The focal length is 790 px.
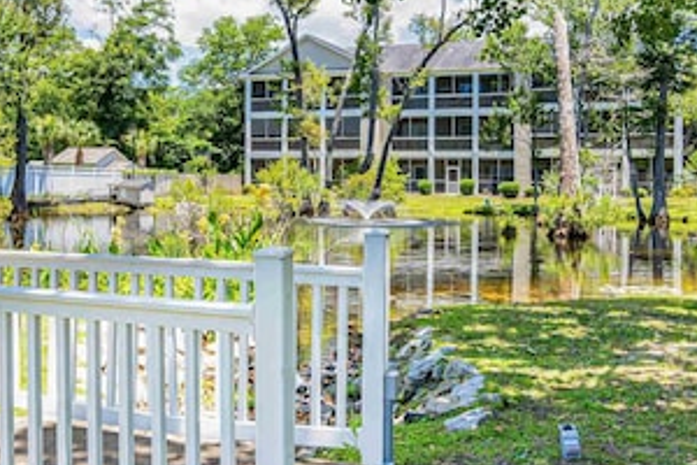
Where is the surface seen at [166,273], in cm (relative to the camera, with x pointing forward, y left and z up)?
(412, 96, -21)

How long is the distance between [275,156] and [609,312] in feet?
107

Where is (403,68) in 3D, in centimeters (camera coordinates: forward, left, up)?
(3707, -253, 777)

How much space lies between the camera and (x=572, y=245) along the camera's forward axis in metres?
18.7

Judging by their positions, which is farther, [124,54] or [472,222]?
[124,54]

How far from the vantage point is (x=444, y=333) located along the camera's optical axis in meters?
7.24

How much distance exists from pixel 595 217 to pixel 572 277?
25.2 feet

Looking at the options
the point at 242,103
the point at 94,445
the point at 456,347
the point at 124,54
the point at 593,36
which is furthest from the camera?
the point at 242,103

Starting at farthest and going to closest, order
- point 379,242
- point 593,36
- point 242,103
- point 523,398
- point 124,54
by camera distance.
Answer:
point 242,103 > point 124,54 > point 593,36 > point 523,398 > point 379,242

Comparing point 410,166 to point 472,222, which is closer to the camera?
point 472,222

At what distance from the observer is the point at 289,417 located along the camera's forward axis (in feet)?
7.75

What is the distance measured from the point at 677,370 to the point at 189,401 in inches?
172

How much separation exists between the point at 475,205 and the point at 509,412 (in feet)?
84.5

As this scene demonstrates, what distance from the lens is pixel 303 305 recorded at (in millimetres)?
8806

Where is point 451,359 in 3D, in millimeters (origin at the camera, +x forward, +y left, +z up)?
(6001, -751, -922)

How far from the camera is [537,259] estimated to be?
15.8 metres

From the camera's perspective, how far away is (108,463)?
3328 millimetres

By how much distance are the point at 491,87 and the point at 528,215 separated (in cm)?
1178

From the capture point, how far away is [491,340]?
6.85 metres

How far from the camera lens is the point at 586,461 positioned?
379 centimetres

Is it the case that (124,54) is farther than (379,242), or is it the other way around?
(124,54)

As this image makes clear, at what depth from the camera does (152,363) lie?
2698 millimetres

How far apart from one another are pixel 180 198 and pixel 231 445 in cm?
1334
